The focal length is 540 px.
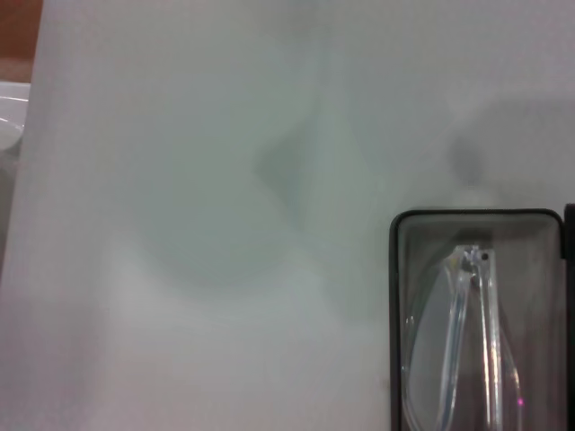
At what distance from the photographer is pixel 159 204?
0.24 metres

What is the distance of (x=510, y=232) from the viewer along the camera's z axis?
0.754 ft

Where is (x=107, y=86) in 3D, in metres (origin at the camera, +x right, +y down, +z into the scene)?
(-0.081, -0.057, 0.238)

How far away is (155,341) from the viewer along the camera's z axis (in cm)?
23.5

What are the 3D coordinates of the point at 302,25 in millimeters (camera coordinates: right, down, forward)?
(4, -84, 238)

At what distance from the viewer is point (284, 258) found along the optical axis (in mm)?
234

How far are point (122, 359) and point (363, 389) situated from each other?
0.10 m

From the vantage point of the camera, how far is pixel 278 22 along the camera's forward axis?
0.782ft

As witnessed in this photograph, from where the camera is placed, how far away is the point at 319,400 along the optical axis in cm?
23.3

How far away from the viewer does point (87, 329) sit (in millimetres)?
236

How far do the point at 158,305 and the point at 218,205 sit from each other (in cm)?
5.0

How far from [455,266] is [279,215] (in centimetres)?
7.7

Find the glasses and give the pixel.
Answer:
(459, 360)

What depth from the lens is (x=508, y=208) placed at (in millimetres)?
237

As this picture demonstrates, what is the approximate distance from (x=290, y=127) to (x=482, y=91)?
0.279 feet

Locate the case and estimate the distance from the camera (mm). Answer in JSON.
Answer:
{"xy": [394, 313], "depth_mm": 230}
